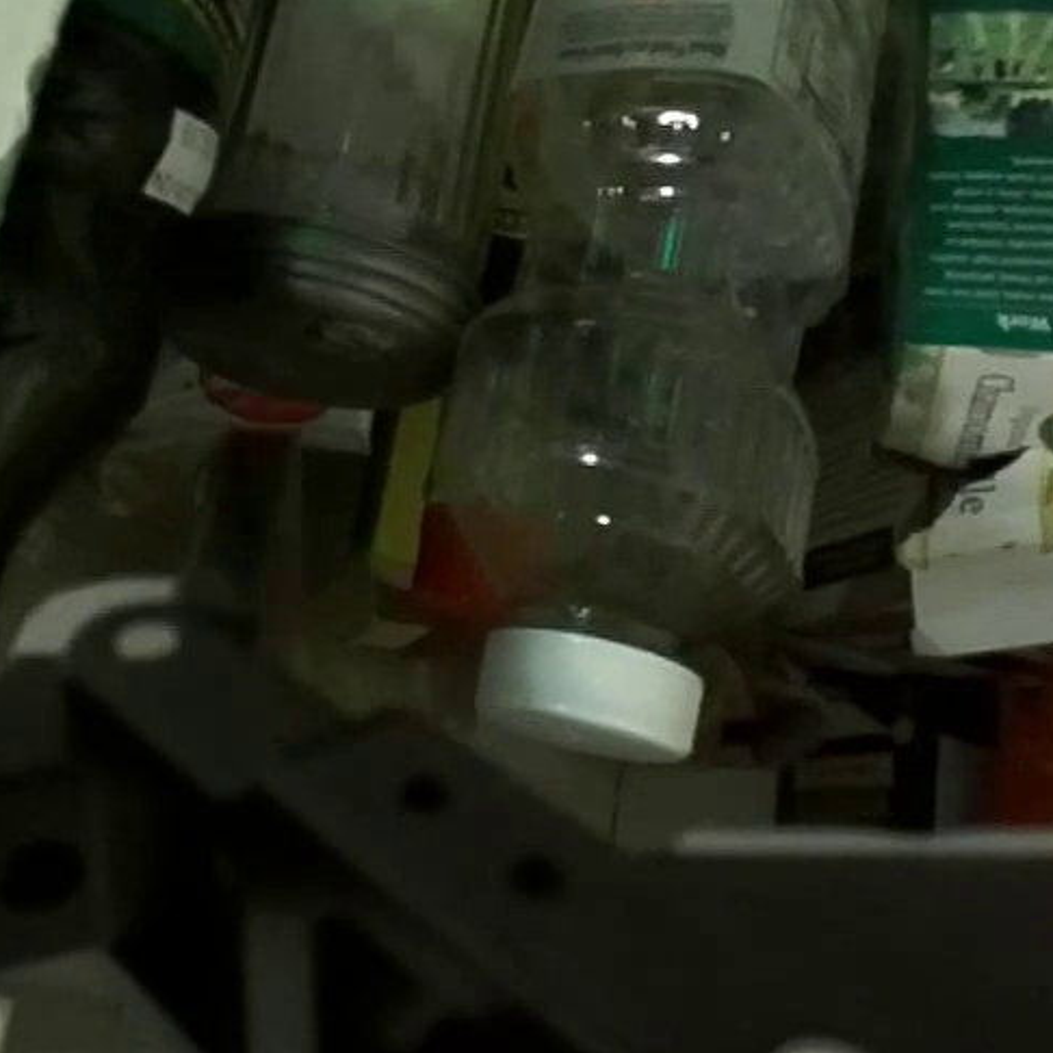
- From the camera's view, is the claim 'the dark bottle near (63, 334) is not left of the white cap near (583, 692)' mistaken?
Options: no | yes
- yes
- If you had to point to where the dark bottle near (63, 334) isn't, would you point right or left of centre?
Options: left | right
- right
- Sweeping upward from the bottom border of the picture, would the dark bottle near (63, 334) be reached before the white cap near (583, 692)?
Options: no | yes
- no
